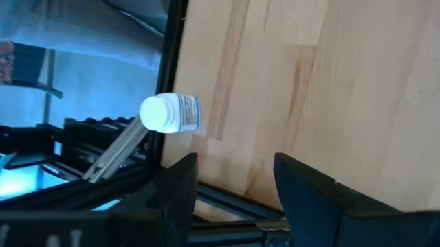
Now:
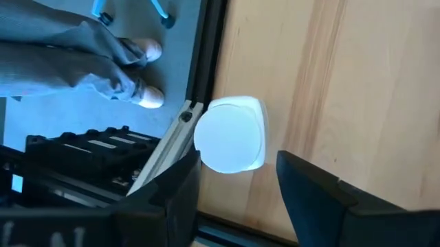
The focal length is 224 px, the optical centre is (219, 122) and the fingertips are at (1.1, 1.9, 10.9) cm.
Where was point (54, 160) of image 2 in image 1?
[81, 134]
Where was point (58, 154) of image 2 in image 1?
[84, 131]
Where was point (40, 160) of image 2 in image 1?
[72, 134]
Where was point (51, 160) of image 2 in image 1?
[79, 134]
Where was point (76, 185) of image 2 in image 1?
[96, 150]
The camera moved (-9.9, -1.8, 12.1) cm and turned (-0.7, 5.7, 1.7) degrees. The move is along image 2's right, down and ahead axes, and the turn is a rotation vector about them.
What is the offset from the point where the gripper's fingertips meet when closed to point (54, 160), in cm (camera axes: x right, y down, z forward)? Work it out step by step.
Match in image 1: (81, 134)
Lens distortion: small
Without the rotation = (81, 134) rotated by (0.7, -5.7, -1.7) degrees = (49, 137)
Shift in y = 137 - 160 = -23 px
Pixels from centre = 137 - 122 = 15 px
Depth = (focal length · move down - pixels from centre · move ahead) / shift = (224 · (-1.8) - 15 · 12.1) / (-23) = (-403.2 - 181.5) / (-23) = -584.7 / (-23) = 25.4 cm
Right of the camera ≈ -18.9 cm
Down from the camera ≈ 4.3 cm
From the fingertips = (right, down, depth) - fingertips = (-18.9, 4.3, 25.4) - (1.1, 1.9, 10.9) = (-20.0, 2.4, 14.5) cm
If I closed now, would that point be between the fingertips? no
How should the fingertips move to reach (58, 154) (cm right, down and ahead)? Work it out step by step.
Match in image 1: (84, 131)
Lens distortion: small
Without the rotation = (84, 131) rotated by (0.7, -5.7, -1.7) degrees = (52, 133)
Shift in y = 133 - 154 = -21 px
Pixels from centre = 133 - 122 = 11 px
Depth = (focal length · move down - pixels from centre · move ahead) / shift = (224 · (-1.8) - 11 · 12.1) / (-21) = (-403.2 - 133.1) / (-21) = -536.3 / (-21) = 25.5 cm
Right of the camera ≈ -18.5 cm
Down from the camera ≈ 3.6 cm
From the fingertips = (right, down, depth) - fingertips = (-18.5, 3.6, 25.5) - (1.1, 1.9, 10.9) = (-19.6, 1.7, 14.6) cm
If I closed now, would that point be between the fingertips? no
